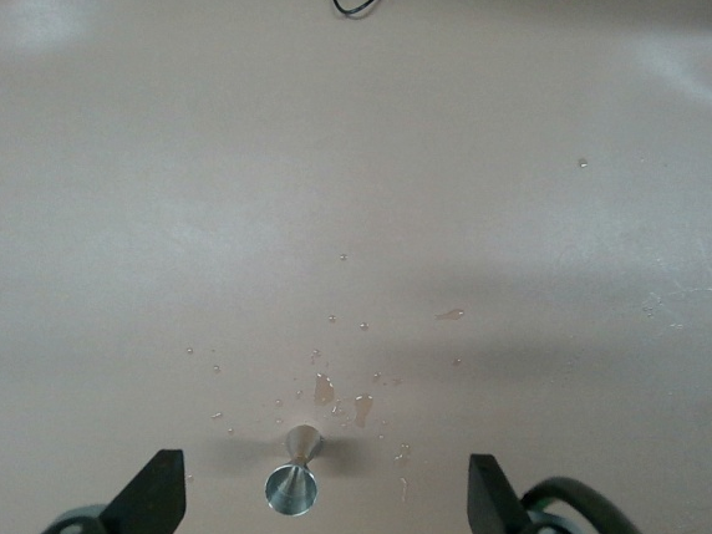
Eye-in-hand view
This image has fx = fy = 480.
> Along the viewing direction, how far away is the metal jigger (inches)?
17.9 inches
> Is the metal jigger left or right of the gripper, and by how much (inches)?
left by 2.0 inches
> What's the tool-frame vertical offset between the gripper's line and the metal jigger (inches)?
down by 5.6 inches
